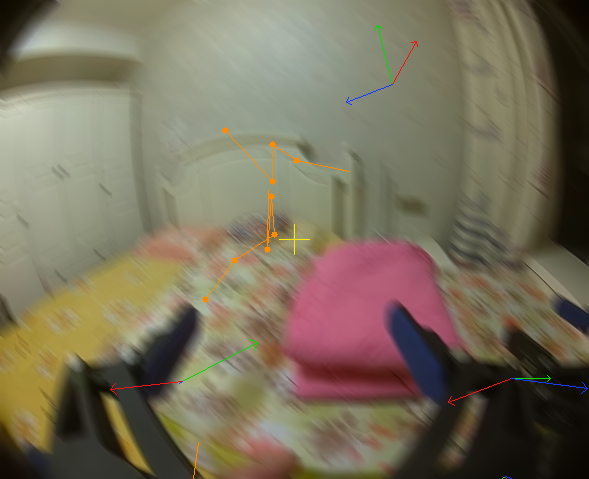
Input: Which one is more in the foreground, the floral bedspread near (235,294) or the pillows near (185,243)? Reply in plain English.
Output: Of the floral bedspread near (235,294) and the pillows near (185,243), the one in front from the camera's view is the floral bedspread.
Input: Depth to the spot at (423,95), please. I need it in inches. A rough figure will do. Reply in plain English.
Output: Seen from the camera, the spot at (423,95) lies at a depth of 38 inches.
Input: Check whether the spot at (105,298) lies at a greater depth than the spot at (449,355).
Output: Yes.
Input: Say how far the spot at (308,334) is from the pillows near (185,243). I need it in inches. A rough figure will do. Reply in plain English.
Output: Straight-line distance, the spot at (308,334) to the pillows near (185,243): 49 inches.
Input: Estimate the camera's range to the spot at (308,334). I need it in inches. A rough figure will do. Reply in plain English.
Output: The distance from the camera to the spot at (308,334) is 12 inches.
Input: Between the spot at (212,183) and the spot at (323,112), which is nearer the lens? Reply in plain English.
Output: The spot at (323,112) and the spot at (212,183) differ in depth, and the closer of them is the spot at (323,112).
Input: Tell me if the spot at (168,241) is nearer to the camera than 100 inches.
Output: Yes.
